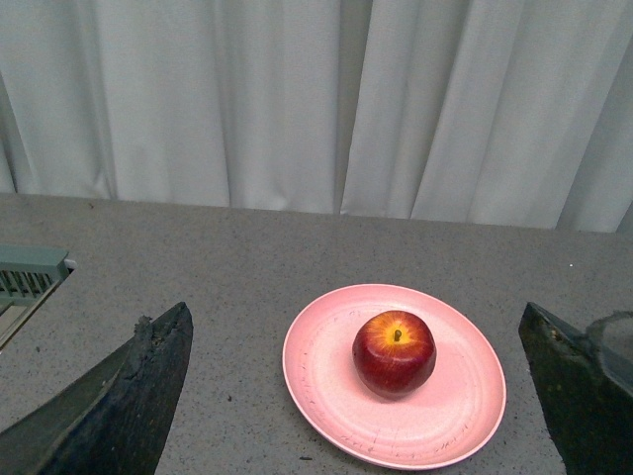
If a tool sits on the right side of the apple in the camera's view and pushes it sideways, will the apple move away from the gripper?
No
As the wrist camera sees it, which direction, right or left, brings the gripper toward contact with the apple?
Right
